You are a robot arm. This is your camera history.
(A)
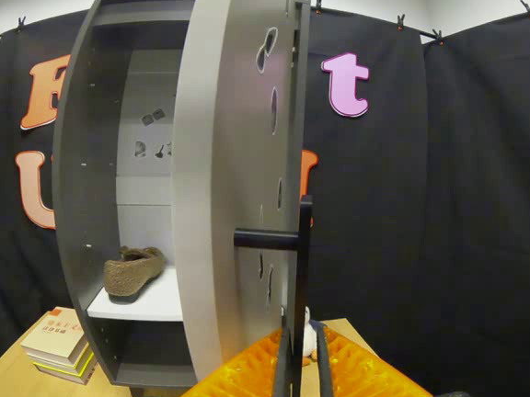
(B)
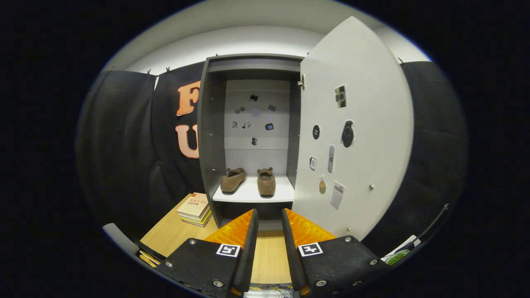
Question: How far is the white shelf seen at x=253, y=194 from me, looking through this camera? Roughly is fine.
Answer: 51 cm.

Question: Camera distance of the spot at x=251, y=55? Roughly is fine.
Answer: 33 cm.

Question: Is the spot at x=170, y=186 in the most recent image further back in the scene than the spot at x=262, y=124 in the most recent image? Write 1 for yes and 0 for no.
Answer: 1

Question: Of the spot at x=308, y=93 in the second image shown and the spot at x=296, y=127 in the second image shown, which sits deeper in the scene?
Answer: The spot at x=296, y=127 in the second image shown.

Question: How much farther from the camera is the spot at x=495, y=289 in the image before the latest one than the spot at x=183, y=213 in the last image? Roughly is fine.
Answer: 17 cm.

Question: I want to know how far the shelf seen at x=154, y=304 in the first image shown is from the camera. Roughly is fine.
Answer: 46 cm.

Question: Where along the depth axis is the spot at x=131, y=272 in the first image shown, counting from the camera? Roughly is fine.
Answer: 47 cm.

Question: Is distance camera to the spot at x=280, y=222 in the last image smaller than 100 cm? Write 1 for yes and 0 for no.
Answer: 1

